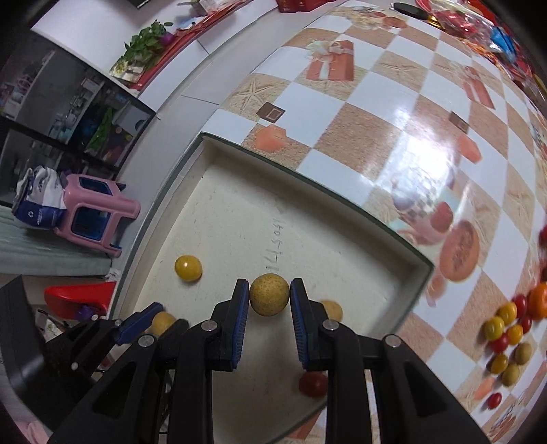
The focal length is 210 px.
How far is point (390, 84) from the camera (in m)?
0.154
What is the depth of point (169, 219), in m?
0.192
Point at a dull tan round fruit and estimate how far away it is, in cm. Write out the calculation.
Location: (268, 295)
Edges: (269, 273), (269, 316)
Apparent size = 316 - 273 = 43 px
True size ~ 2.5 cm
Depth = focal length * true size / apparent size = 210 * 2.5 / 43 = 12.2 cm
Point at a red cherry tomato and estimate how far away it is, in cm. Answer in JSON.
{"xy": [314, 383], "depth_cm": 12.1}
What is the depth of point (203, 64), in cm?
106.2
